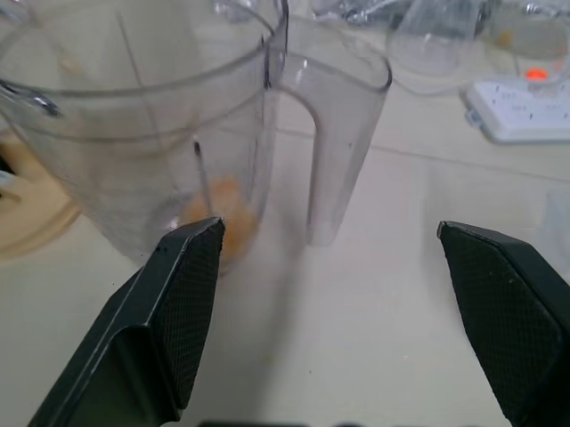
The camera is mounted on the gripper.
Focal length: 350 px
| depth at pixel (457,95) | 16.4 in |
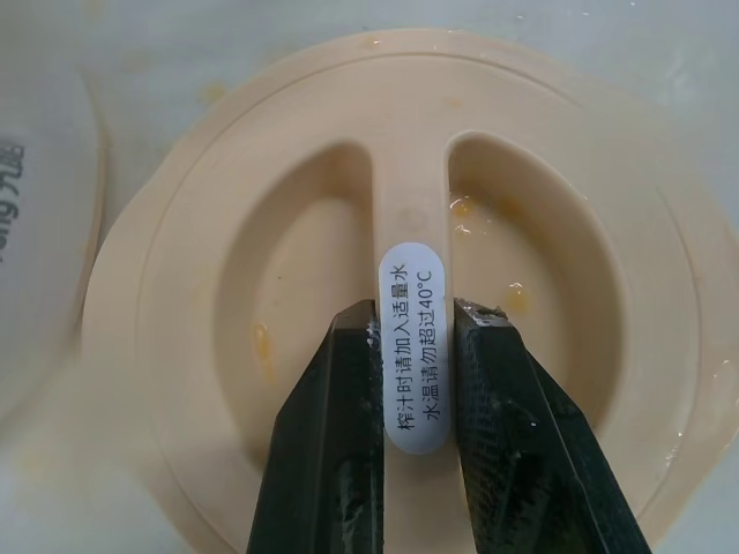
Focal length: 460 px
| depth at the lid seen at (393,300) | 3.5 in |
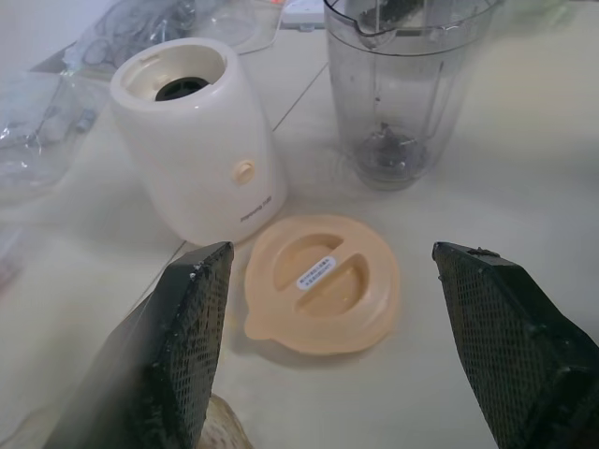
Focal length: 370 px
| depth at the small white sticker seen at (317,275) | 10.7 in |
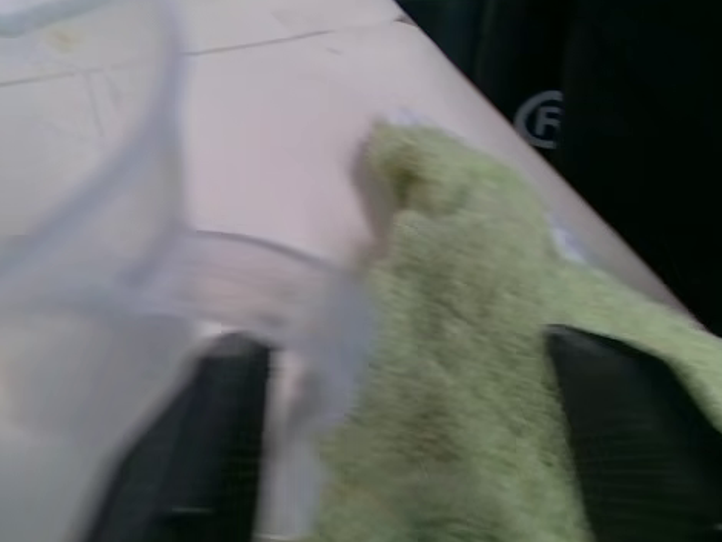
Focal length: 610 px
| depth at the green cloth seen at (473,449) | 4.4 in |
